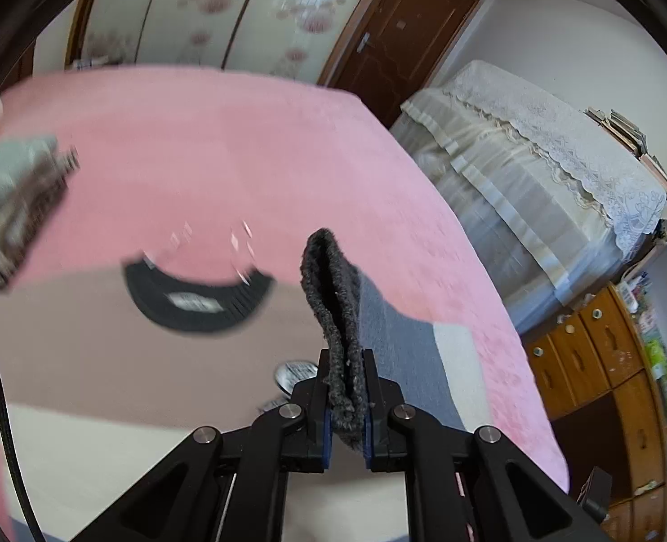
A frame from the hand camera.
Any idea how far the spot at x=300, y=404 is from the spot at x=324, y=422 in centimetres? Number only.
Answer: 1.1
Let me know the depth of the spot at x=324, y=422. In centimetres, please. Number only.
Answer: 7.1
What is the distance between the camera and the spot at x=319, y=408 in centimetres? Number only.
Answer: 7.6
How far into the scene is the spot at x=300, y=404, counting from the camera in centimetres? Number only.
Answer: 7.7
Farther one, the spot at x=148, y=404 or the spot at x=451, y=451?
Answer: spot at x=148, y=404
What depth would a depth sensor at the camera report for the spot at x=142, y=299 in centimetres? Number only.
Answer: 23.9
